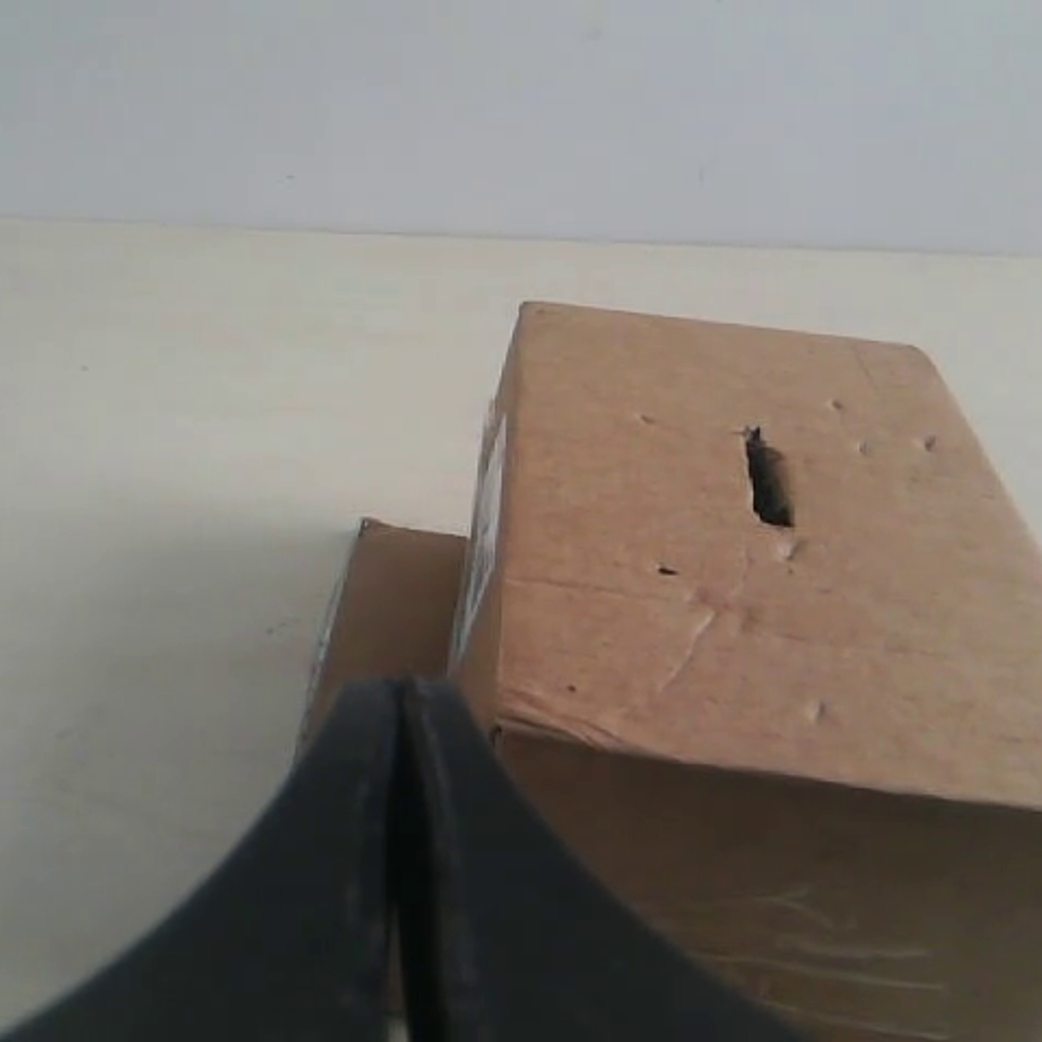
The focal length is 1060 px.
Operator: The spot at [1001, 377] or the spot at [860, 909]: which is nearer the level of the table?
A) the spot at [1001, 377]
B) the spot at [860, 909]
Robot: A)
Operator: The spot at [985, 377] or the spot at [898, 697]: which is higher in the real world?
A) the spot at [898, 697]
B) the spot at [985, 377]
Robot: A)
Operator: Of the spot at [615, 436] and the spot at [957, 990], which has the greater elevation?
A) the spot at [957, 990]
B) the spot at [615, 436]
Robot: B)
